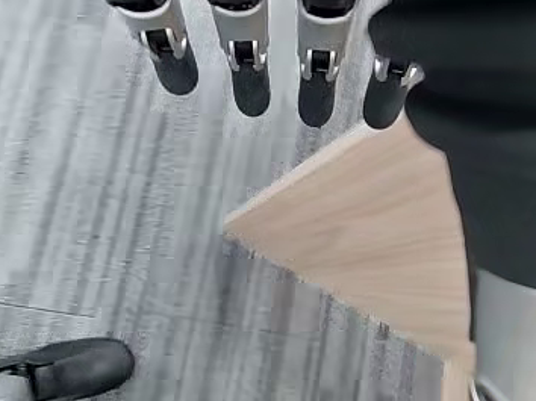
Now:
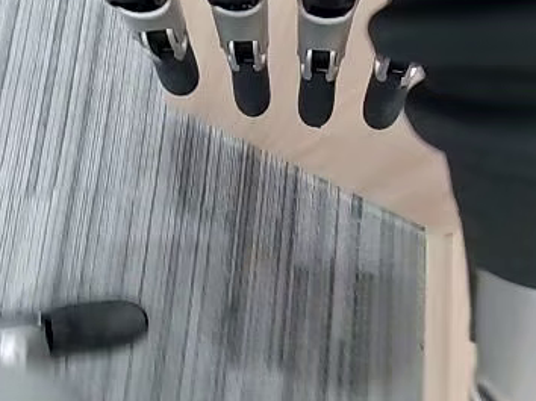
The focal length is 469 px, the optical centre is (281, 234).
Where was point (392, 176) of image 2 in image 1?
[435, 331]
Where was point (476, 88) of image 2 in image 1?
on the gripper
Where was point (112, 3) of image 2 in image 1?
on the gripper
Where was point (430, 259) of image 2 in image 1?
[448, 387]
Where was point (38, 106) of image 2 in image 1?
[92, 218]
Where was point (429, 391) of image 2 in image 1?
out of view
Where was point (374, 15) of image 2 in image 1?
on the gripper
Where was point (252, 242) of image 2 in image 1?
[284, 364]
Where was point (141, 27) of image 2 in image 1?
on the gripper
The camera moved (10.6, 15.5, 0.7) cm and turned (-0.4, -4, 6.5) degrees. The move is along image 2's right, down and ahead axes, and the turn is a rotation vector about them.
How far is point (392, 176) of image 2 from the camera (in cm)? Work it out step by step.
Match in image 1: (435, 331)
Lens distortion: small
Corrected for the turn = (435, 331) rotated by (0.4, 4, -6.5) degrees = (482, 310)
Disparity in y = 310 − 176 = 134 px
Pixels from centre = 310 − 234 = 76 px
Depth = (focal length × move down − pixels from centre × move ahead) / disparity = (469 × 15.5 − 76 × 0.7) / 134 = (7269.5 − 53.2) / 134 = 7216.3 / 134 = 53.9 cm
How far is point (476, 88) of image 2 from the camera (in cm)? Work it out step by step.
Match in image 1: it moves with the camera, so can't triangulate
Estimated depth ≈ 6.2 cm
